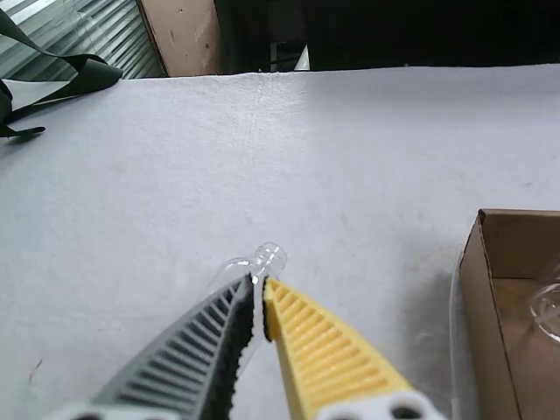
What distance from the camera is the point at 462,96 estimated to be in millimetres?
429

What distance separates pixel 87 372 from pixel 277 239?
0.156 m

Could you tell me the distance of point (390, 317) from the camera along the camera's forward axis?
0.254 meters

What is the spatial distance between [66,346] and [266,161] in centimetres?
22.3

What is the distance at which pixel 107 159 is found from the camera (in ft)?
1.342

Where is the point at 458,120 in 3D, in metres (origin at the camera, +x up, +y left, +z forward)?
(0.093, -0.179, 0.399)

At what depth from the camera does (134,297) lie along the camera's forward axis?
0.285 m

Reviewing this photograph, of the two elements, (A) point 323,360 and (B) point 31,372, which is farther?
(B) point 31,372

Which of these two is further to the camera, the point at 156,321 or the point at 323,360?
the point at 156,321

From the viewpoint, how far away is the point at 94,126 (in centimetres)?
46.1

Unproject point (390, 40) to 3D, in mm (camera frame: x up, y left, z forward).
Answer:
(246, -159, 570)

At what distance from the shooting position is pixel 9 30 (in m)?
0.532

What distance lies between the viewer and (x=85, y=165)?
40.6cm

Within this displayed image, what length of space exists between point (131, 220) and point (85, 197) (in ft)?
0.209

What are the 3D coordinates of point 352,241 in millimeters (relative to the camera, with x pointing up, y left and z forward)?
(-23, -55, 301)

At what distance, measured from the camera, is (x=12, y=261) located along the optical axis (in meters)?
0.321

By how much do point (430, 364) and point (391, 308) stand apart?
40mm

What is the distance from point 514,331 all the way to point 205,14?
130.0 centimetres

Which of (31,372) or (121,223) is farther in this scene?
(121,223)

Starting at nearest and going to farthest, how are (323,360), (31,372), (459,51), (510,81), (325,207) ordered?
(323,360) < (31,372) < (325,207) < (510,81) < (459,51)

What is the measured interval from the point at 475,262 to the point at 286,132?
9.38 inches

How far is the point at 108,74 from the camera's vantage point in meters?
0.538

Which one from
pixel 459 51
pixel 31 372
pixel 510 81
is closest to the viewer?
pixel 31 372
